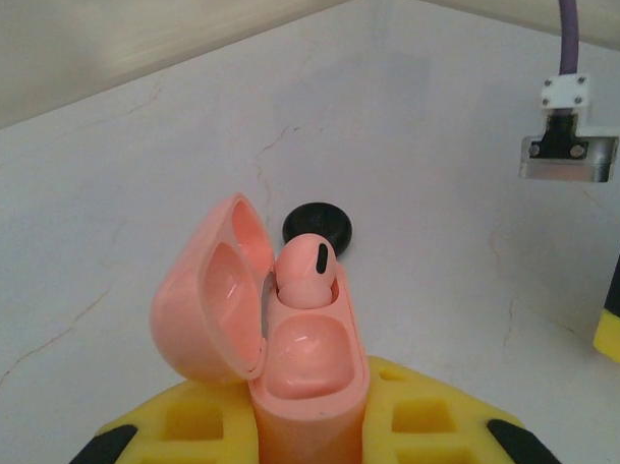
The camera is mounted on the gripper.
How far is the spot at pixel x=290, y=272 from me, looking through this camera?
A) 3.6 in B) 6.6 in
A
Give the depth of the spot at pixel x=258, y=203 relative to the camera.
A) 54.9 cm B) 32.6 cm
B
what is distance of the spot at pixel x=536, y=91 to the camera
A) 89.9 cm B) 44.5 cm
B
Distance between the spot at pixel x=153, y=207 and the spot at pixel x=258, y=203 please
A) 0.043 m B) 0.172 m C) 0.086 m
C
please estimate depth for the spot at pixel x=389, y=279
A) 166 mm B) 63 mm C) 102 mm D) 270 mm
D
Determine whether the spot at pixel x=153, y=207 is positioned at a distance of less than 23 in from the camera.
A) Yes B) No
A
